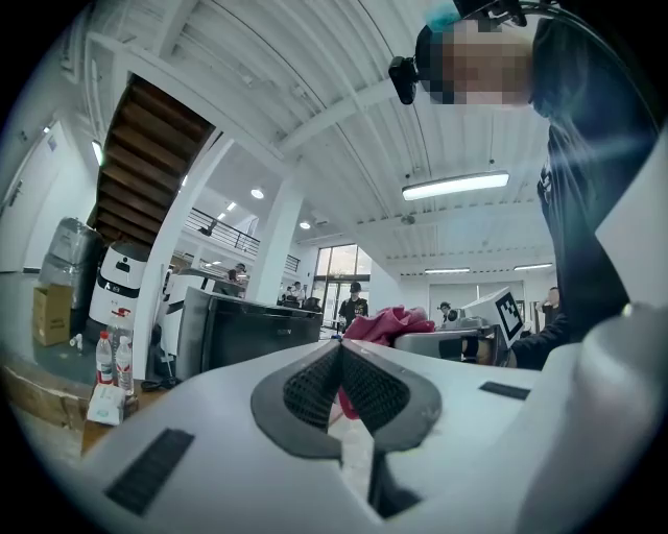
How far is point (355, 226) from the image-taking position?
2908mm

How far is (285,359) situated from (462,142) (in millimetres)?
2172

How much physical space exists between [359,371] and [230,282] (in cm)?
180.7

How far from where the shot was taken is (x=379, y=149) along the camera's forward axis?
60.33 inches

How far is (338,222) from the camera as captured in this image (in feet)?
8.730

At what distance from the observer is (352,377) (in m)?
0.089

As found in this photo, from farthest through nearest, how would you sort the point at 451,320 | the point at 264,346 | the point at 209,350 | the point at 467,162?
the point at 467,162, the point at 264,346, the point at 209,350, the point at 451,320

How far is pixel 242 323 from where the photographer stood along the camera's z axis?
39.2cm

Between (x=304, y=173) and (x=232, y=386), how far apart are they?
2.162 m

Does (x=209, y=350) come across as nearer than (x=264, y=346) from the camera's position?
Yes

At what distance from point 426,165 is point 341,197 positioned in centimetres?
131.7

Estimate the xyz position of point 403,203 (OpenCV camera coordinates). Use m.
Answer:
(1.034, -0.942, 2.311)

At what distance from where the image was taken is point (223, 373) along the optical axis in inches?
2.35

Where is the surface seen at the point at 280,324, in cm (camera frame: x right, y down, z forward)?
(-19.5, 20.9, 50.1)

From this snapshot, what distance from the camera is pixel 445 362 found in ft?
0.210

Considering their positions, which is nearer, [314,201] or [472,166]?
[472,166]

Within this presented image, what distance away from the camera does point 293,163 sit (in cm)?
171.8

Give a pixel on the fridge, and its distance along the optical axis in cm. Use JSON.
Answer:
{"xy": [245, 329], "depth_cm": 39.8}
